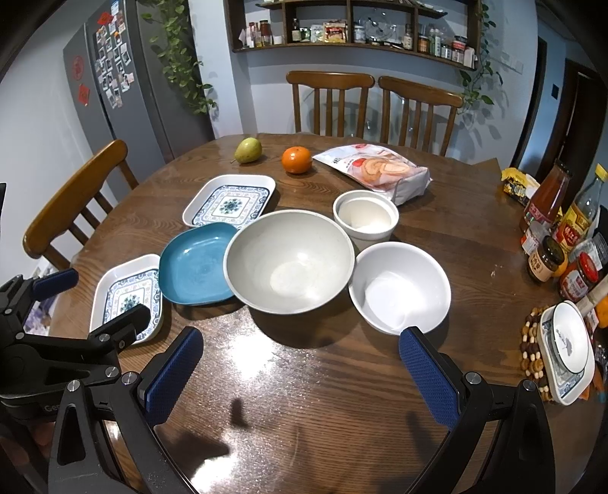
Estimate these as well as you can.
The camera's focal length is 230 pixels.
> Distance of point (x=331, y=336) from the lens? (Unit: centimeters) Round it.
25cm
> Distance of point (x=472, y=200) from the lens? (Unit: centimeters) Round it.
39cm
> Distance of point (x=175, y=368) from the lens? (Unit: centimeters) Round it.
8cm
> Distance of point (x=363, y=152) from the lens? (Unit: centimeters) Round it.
46cm
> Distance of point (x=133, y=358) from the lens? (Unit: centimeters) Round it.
23cm
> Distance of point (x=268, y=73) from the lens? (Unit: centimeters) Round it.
108cm
